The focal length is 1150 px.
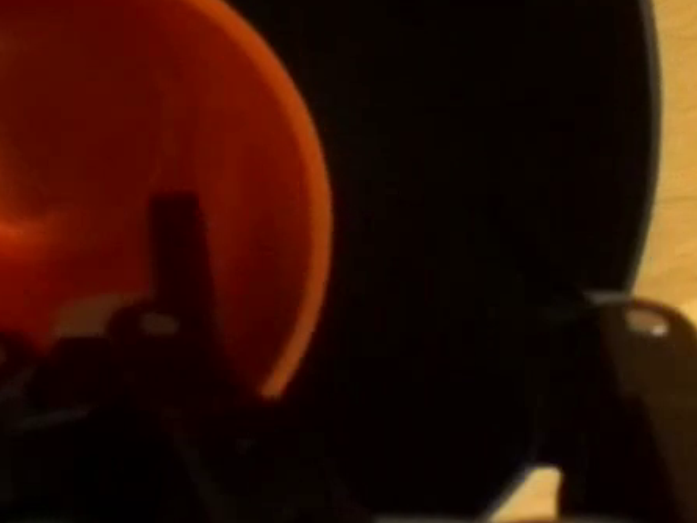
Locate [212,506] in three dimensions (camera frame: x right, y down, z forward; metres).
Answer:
(-0.011, 0.019, 0.092)

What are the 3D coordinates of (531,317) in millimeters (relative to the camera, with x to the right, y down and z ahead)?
(22, 7, 153)

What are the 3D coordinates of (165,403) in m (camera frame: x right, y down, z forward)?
(-0.017, 0.013, 0.108)

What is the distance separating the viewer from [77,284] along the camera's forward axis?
0.21 meters

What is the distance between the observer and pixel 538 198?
199 millimetres

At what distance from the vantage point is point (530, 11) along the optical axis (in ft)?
0.63

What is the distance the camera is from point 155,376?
11.7 centimetres

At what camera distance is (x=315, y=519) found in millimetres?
92

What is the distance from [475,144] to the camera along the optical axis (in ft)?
0.68

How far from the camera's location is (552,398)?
147 millimetres

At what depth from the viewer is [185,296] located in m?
0.14

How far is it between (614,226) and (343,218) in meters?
0.06

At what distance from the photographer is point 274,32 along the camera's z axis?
0.726 feet
